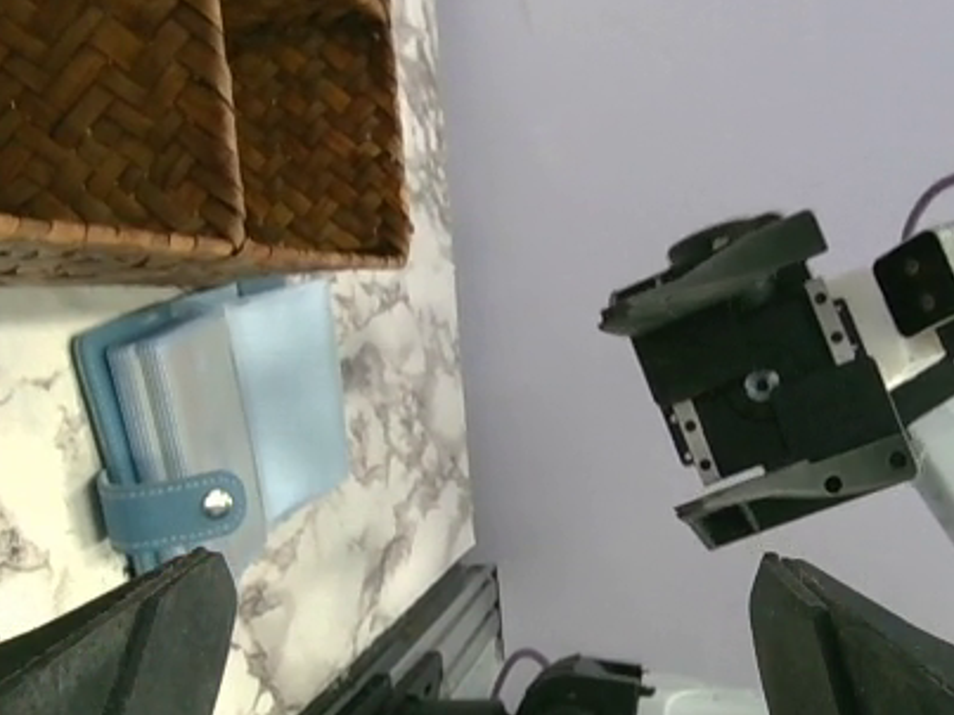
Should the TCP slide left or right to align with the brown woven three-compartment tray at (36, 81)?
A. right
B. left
B

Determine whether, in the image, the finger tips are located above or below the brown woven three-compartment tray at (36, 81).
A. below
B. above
A

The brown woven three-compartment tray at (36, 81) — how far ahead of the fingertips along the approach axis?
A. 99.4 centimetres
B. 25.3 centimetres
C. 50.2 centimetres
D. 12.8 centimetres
D

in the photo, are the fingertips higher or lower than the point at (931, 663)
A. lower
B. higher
B

